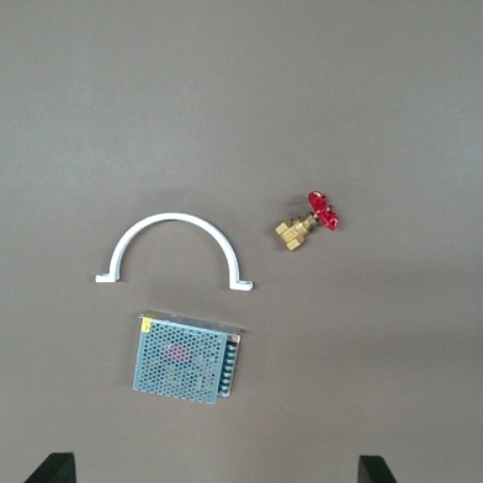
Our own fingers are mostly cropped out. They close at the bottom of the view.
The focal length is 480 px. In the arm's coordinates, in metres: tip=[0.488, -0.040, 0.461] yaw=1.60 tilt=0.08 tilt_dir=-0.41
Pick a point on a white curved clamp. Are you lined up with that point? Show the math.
White curved clamp: at (238, 284)
Going straight down, the gripper lands at: (251, 290)
Gap right in the image ≈ -0.016 m
Gap up in the image ≈ 0.012 m
Image right, in the arm's axes = (cos(yaw), sin(yaw)) = (cos(1.60), sin(1.60)) = (-0.029, 1.000)
Image up, in the arm's axes = (-sin(yaw), cos(yaw)) = (-1.000, -0.029)
Move = gap right × image right + gap up × image up = -0.016 × (-0.029, 1.000) + 0.012 × (-1.000, -0.029) = (-0.012, -0.016) m
New position = tip + move = (0.488, -0.040) + (-0.012, -0.016) = (0.476, -0.056) m
Distance to move = √((-0.012)² + (-0.016)²) = 0.02000 m
Lined up (within 0.02 m)? 0.02000 ≥ 0.02, so no
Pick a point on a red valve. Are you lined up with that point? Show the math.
Red valve: at (323, 210)
Going straight down, the gripper lands at: (251, 290)
Gap right in the image ≈ 0.088 m
Gap up in the image ≈ 0.100 m
Image right, in the arm's axes = (cos(yaw), sin(yaw)) = (cos(1.60), sin(1.60)) = (-0.029, 1.000)
Image up, in the arm's axes = (-sin(yaw), cos(yaw)) = (-1.000, -0.029)
Move = gap right × image right + gap up × image up = 0.088 × (-0.029, 1.000) + 0.100 × (-1.000, -0.029) = (-0.103, 0.085) m
New position = tip + move = (0.488, -0.040) + (-0.103, 0.085) = (0.385, 0.045) m
Distance to move = √((-0.103)² + 0.085²) = 0.134 m
Lined up (within 0.02 m)? 0.134 ≥ 0.02, so no
